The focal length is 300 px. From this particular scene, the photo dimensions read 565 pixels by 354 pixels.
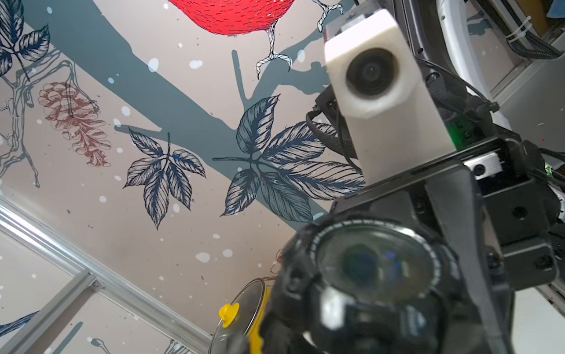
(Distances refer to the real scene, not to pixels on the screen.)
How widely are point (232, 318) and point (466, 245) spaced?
22.93 inches

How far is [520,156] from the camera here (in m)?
0.136

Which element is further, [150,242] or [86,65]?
[150,242]

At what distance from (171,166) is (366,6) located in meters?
0.600

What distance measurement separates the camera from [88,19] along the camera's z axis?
22.11 inches

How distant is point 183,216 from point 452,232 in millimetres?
673

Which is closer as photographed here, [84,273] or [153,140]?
[153,140]

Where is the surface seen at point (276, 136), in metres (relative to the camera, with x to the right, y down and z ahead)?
(-0.010, -0.081, 0.630)

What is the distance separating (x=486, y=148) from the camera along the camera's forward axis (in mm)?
144

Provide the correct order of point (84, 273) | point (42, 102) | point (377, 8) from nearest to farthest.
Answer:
point (377, 8)
point (42, 102)
point (84, 273)

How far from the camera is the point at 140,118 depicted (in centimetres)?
62.4

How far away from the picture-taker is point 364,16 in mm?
125

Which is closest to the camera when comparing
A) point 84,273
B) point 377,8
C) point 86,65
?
point 377,8

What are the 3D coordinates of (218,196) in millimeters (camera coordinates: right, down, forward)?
(-141, 42, 686)

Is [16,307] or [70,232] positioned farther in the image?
[70,232]

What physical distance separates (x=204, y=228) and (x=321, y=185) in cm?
29.3

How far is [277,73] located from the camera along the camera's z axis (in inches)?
23.15

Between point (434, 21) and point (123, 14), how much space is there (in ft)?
1.713

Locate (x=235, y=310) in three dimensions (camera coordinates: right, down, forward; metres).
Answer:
(-0.092, 0.253, 0.614)

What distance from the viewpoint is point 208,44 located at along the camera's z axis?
57.1cm

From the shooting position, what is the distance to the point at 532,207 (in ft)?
0.449

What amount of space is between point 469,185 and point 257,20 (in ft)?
1.753

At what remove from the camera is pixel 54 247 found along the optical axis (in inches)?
30.16
